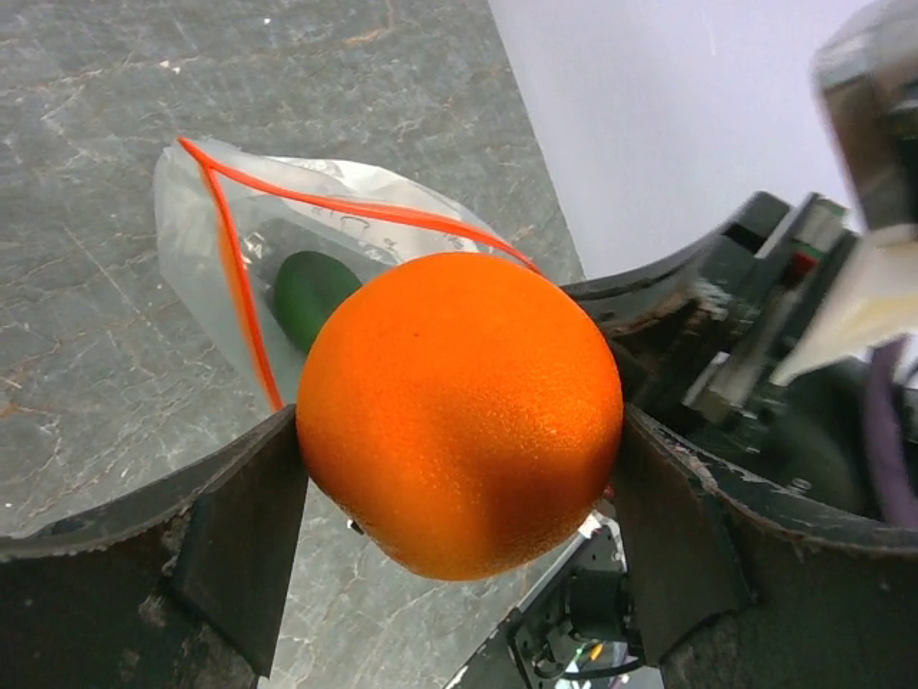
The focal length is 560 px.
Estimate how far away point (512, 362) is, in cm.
11.1
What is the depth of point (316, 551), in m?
0.37
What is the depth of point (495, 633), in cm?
47.4
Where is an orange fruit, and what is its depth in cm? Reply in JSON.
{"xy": [461, 401], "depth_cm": 10.9}
